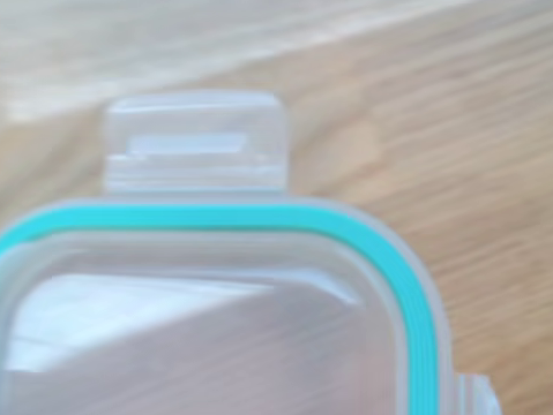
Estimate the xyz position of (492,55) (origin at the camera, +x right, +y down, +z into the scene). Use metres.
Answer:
(0.068, -0.048, 0.218)

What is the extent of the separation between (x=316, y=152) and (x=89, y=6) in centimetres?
8.2

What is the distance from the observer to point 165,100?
8.15 inches

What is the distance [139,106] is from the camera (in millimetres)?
206

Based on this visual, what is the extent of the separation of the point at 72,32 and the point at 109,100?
24 mm

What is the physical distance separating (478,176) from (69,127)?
0.402 feet

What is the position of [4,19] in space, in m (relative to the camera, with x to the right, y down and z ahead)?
(-0.081, -0.056, 0.209)

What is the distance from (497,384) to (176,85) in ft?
0.42

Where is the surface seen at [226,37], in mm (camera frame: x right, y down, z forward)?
(-15, -52, 212)

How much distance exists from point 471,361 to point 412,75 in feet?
0.29

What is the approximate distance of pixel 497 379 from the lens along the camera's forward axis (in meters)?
0.20

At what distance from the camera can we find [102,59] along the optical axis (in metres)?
0.21

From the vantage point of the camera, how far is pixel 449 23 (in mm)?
219

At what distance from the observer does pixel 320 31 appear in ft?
0.70

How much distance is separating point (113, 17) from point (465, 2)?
11.0 centimetres

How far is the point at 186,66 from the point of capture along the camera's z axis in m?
0.21

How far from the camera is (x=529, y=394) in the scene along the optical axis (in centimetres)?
20.0

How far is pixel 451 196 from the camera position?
8.19 inches
